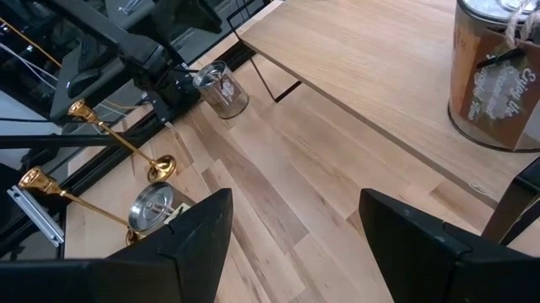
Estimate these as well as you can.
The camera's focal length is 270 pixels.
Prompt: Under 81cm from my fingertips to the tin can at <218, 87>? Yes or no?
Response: yes

